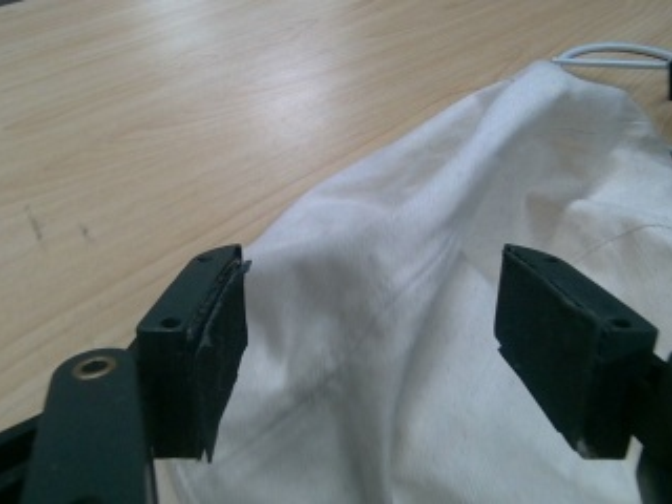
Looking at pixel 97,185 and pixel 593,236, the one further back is pixel 97,185.
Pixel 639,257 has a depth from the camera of 8 inches.
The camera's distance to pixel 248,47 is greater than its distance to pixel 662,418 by 12 inches.
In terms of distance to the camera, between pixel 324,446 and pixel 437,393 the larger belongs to pixel 437,393.
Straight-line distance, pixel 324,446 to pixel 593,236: 6 inches.
